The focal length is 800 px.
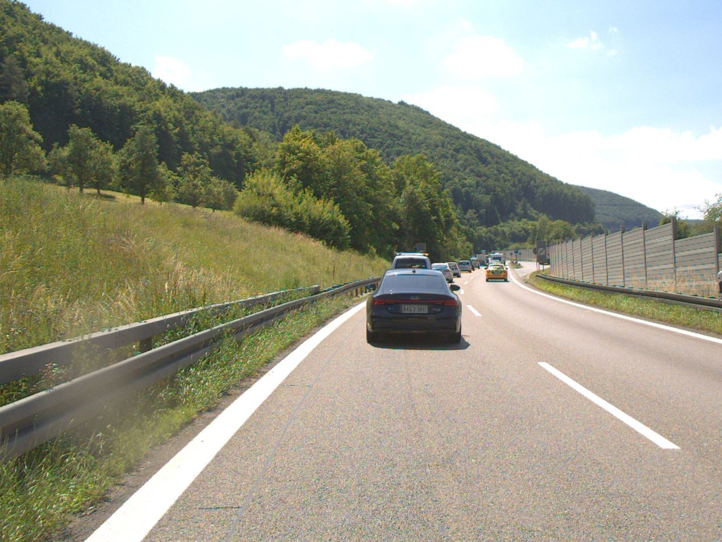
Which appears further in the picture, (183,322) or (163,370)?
(183,322)

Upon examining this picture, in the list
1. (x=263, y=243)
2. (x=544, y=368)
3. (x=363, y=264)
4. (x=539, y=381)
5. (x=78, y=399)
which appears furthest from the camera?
(x=363, y=264)

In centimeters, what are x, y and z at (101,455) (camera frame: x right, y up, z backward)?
(-179, -121, -561)

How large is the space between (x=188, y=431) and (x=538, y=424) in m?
3.27

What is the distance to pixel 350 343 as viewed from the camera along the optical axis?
15.6 meters

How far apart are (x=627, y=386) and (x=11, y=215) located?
1411cm

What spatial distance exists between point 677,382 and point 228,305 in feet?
21.4

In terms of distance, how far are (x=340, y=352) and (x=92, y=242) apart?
8.16 metres

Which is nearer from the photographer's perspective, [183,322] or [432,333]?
[183,322]

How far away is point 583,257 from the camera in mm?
47659

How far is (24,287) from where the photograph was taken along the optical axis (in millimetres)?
12635

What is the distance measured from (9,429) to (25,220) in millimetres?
12423

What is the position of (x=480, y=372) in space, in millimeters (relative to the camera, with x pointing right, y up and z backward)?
(1698, -1378, -11311)

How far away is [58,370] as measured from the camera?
5662 millimetres

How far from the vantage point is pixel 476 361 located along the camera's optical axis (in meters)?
12.6

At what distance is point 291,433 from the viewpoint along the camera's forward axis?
7314 millimetres

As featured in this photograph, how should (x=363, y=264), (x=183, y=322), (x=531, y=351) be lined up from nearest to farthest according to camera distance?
(x=183, y=322) → (x=531, y=351) → (x=363, y=264)

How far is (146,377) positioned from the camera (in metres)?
7.40

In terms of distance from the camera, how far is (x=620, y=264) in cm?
3710

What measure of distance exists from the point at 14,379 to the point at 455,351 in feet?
32.1

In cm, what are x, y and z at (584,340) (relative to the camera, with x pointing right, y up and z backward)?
(476, -141, -1682)

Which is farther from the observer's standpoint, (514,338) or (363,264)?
(363,264)

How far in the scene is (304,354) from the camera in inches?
536
